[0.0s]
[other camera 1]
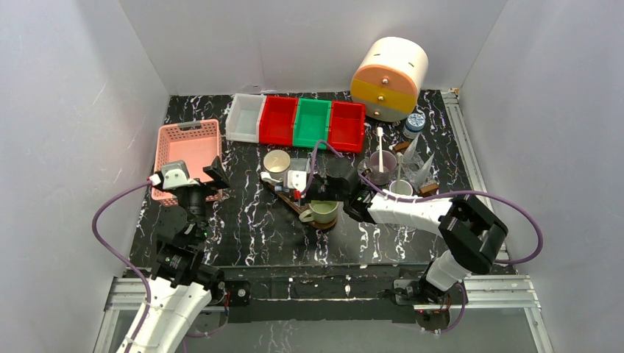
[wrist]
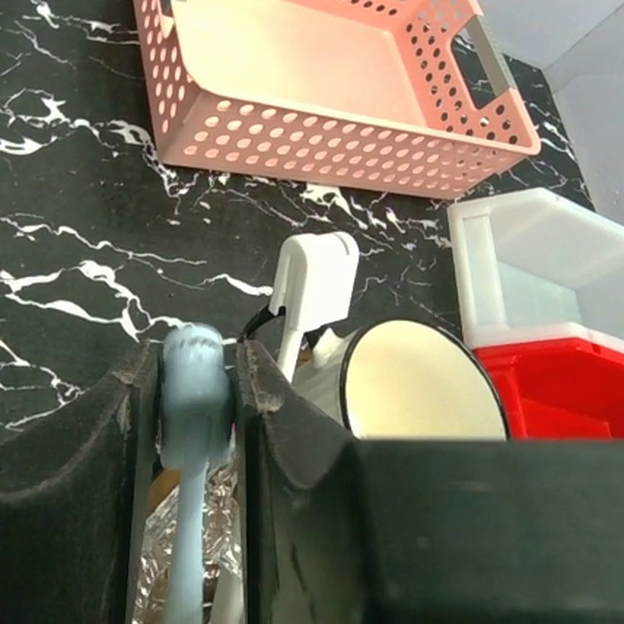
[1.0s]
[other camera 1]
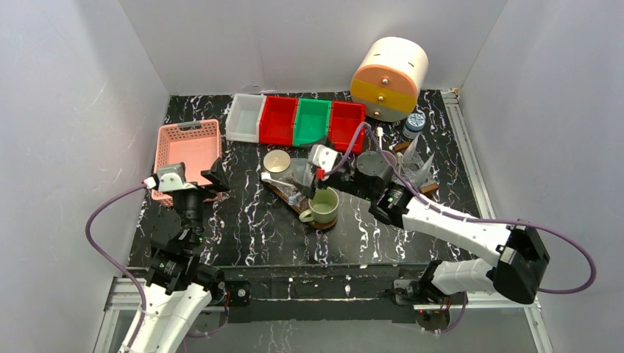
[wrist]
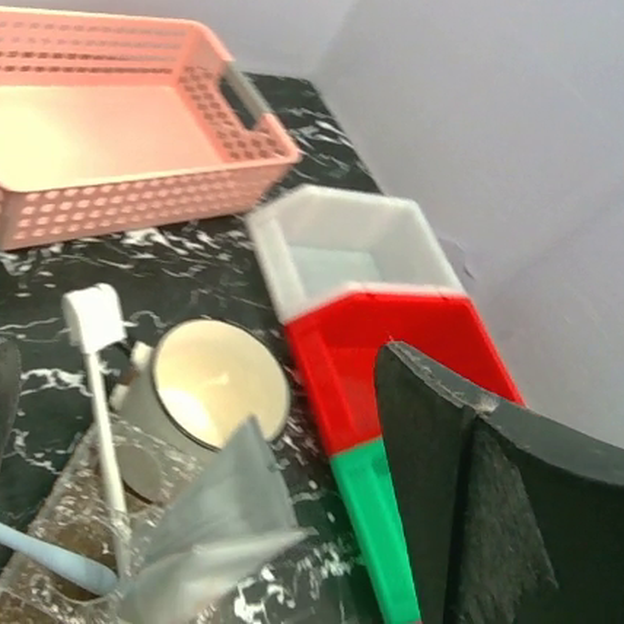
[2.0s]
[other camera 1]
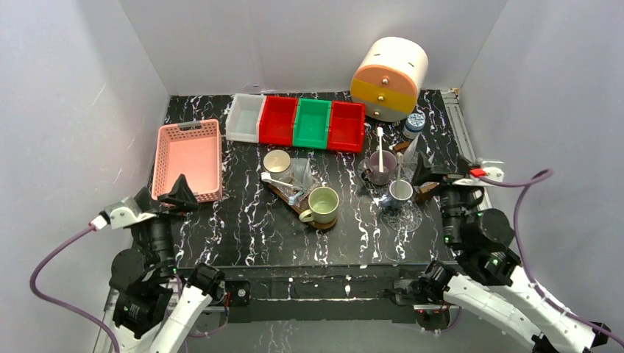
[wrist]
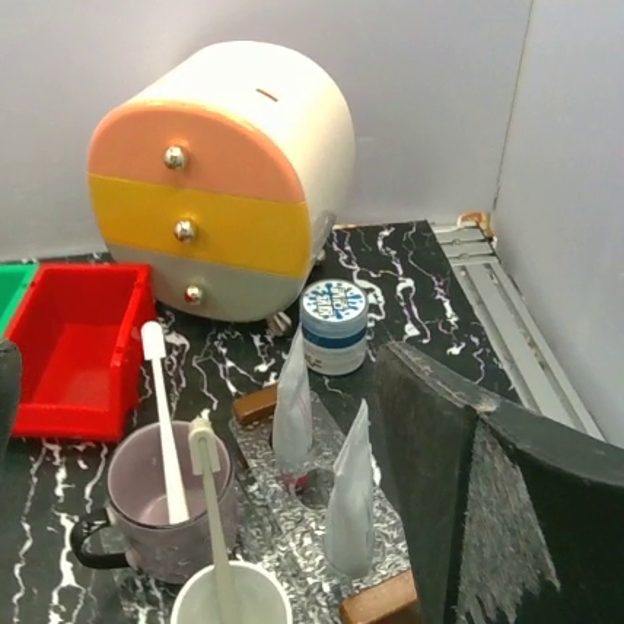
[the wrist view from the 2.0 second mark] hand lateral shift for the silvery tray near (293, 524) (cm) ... right by 5.4
